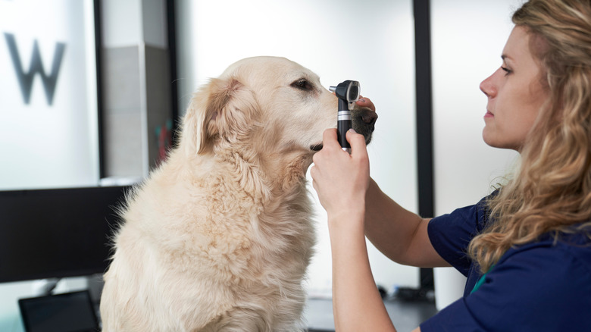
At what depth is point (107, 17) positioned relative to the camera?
125 inches

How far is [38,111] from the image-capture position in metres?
2.72

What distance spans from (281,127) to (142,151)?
2.14 metres

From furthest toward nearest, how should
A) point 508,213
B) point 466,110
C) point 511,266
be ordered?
1. point 466,110
2. point 508,213
3. point 511,266

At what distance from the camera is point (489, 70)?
269cm

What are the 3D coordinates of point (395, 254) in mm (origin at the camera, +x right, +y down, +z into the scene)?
(275, 243, 1278)

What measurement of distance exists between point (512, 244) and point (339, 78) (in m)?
2.33

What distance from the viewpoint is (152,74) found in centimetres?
323

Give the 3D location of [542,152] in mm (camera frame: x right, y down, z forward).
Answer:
(408, -22, 768)

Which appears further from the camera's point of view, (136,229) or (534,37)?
(136,229)

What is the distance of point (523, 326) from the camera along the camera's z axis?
26.1 inches

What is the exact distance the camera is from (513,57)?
2.79 feet

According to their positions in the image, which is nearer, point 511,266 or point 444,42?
point 511,266

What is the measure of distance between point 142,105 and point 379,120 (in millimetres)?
1590

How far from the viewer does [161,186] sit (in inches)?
48.2

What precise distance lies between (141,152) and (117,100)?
394 millimetres

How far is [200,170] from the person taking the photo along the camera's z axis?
3.87ft

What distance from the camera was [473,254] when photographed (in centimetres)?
93

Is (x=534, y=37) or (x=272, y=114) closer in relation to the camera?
(x=534, y=37)

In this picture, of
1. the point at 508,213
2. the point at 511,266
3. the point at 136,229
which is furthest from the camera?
the point at 136,229

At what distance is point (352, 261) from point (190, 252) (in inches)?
16.8

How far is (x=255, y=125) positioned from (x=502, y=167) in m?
1.92

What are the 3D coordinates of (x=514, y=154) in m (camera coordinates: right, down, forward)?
(1.22, -0.07, 2.58)
